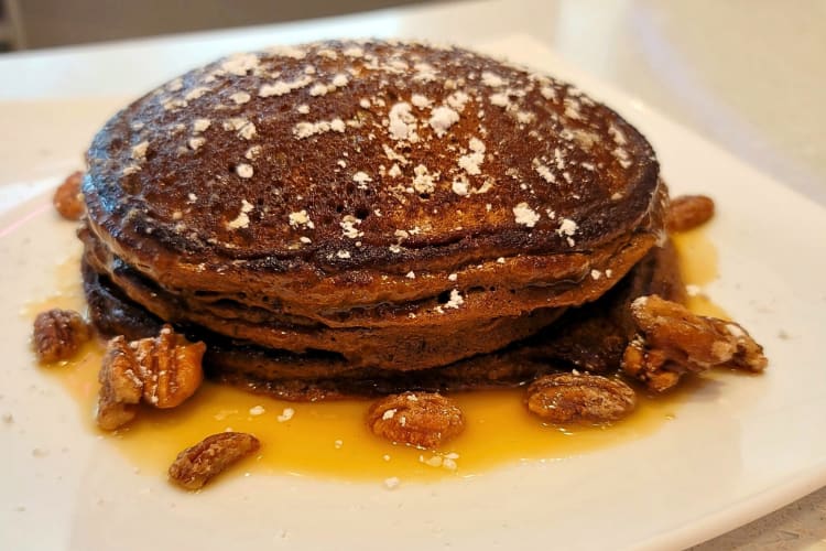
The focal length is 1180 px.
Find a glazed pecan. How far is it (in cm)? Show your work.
Location: (684, 344)
Opposite edges: (631, 341), (762, 350)
Size in the image = sqrt((762 - 631)**2 + (350 - 341)**2) = 131 px
Actual size ~ 2.8 cm
Depth = focal length * actual size / size in the image = 1180 * 2.8 / 131 = 25.2 cm
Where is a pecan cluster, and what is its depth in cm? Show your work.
Location: (147, 375)
Opposite edges: (98, 401), (204, 344)
Size in the image = sqrt((204 - 98)**2 + (401 - 344)**2) = 120 px
Actual size ~ 2.5 cm
Depth = focal length * actual size / size in the image = 1180 * 2.5 / 120 = 24.6 cm
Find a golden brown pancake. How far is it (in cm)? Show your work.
Location: (368, 205)
Opposite edges: (86, 201), (663, 201)
Size in the image = 663 - 86 = 577 px
Actual size ~ 12.6 cm
Depth = focal length * actual size / size in the image = 1180 * 12.6 / 577 = 25.8 cm
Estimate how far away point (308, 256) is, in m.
0.24
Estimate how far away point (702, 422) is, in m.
0.25
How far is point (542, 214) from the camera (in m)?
0.25
